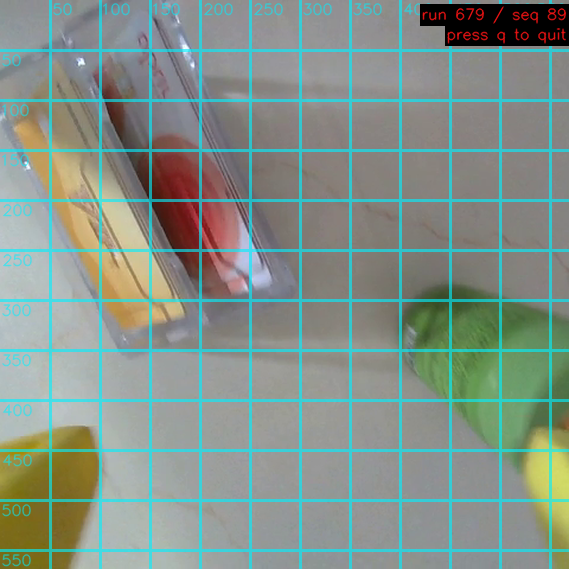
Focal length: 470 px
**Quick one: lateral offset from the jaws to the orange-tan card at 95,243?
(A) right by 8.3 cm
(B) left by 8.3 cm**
(B)

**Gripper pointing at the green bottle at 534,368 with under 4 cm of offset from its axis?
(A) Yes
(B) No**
(B)

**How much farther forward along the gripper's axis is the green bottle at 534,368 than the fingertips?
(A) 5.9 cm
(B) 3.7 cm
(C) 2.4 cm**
(B)

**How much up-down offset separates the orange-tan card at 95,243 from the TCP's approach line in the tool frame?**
Up by 0.6 cm

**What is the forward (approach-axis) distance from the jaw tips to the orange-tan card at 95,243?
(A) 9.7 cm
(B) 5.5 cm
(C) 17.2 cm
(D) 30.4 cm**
(A)

